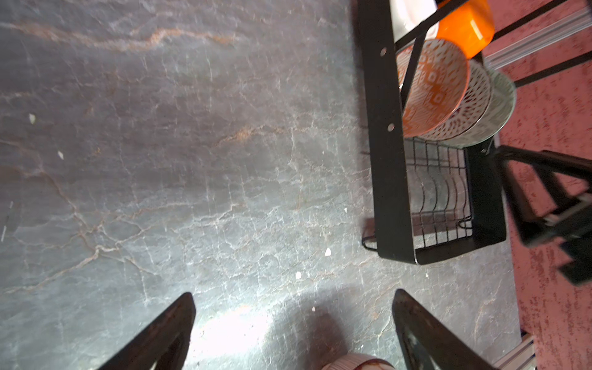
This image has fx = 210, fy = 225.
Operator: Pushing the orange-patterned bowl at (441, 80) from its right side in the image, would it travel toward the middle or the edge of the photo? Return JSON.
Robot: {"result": "the middle"}
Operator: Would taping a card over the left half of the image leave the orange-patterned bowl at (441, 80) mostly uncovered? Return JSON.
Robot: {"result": "yes"}
